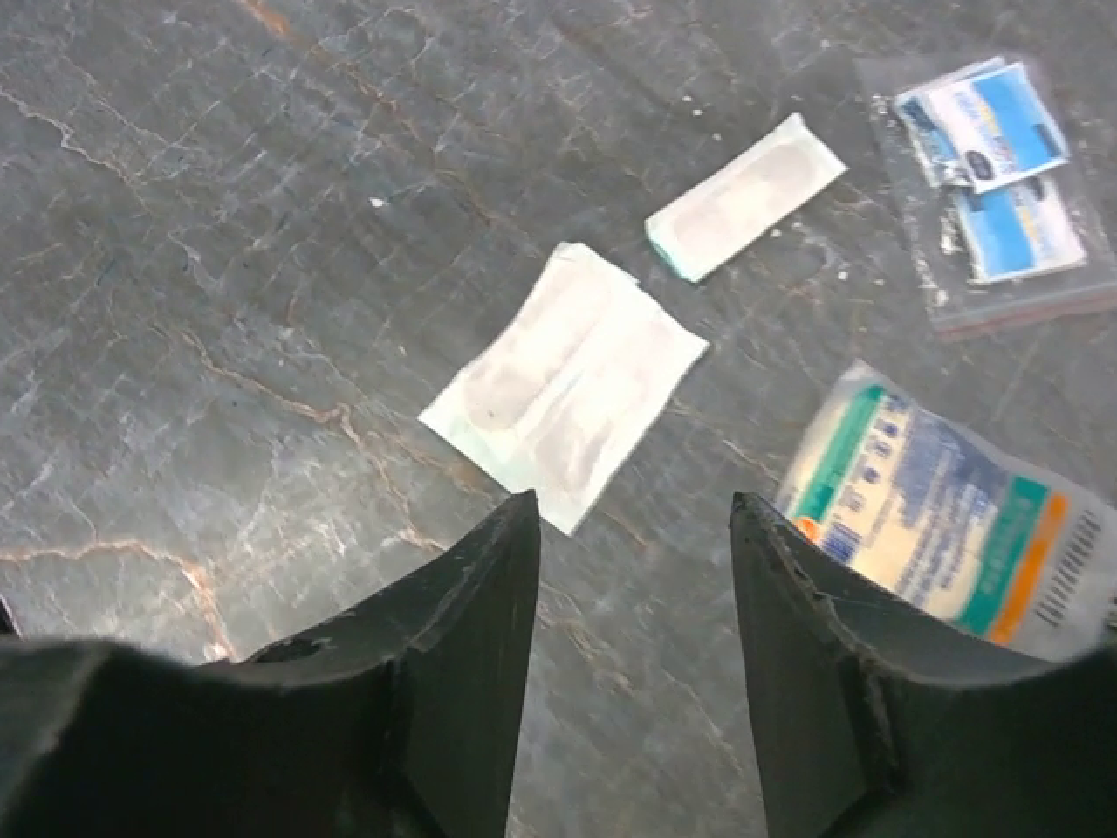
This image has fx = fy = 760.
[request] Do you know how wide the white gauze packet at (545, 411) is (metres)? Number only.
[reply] 0.060
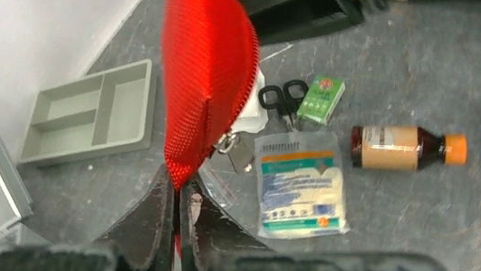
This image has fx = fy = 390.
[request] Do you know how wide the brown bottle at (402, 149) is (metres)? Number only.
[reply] 0.042
